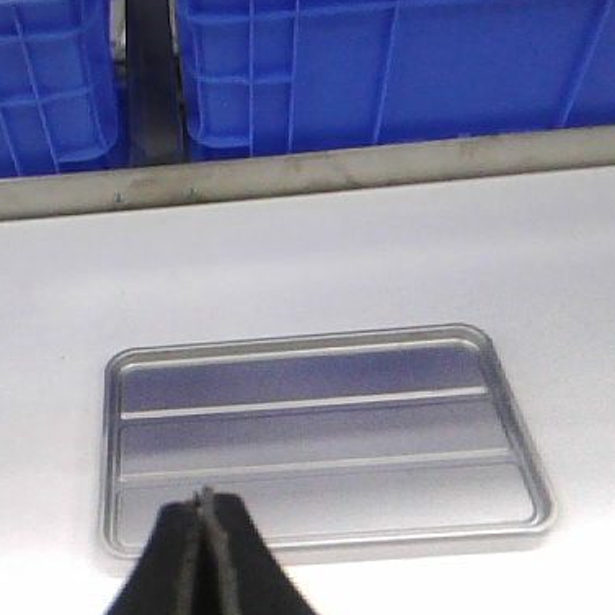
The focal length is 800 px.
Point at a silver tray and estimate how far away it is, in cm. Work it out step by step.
Pixel: (364, 439)
Edges: (105, 457), (525, 429)
Span in pixels = sqrt((525 - 105)^2 + (457 - 429)^2) = 421 px
Actual span: about 23.5 cm
Depth = focal length * actual span / span in pixels = 800 * 23.5 / 421 = 44.7 cm
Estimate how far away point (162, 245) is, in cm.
58.4
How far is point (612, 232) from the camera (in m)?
0.55
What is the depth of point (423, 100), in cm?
56.4
